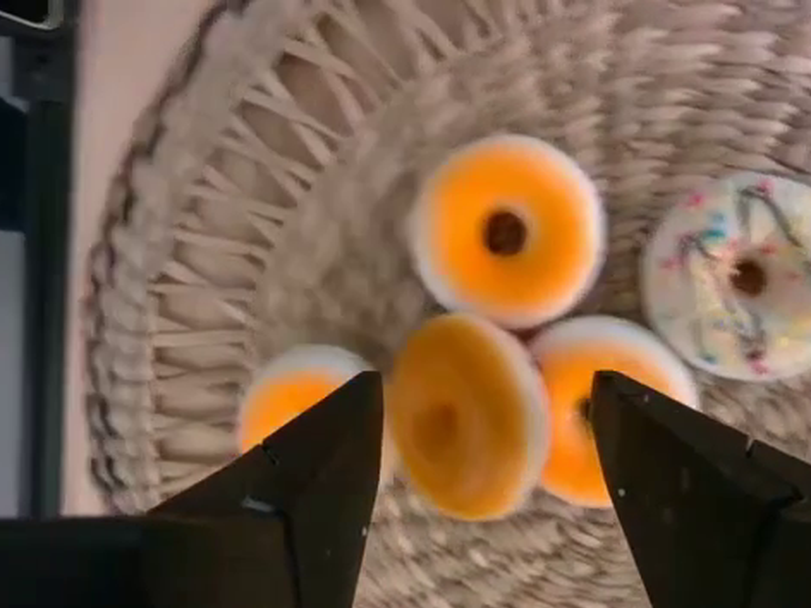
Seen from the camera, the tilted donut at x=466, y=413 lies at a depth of 5 in.
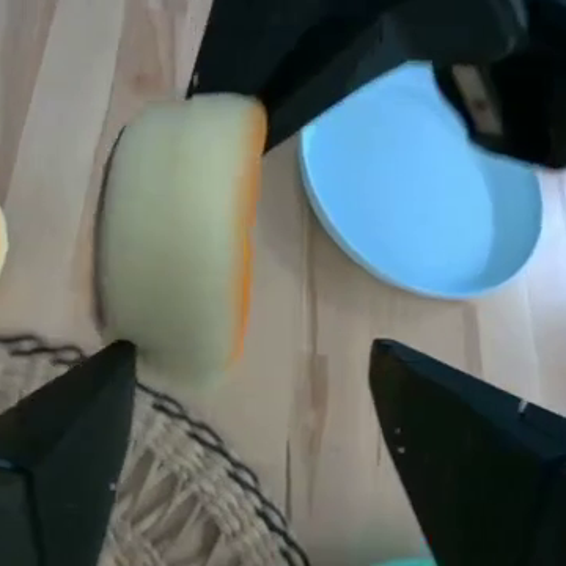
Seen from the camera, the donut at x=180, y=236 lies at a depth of 4 in.
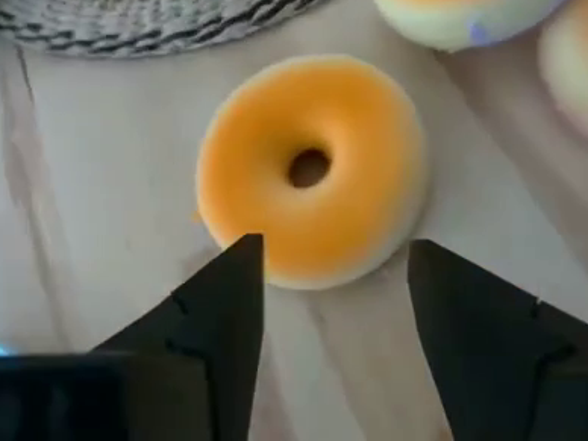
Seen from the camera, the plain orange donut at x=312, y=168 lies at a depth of 7 in.
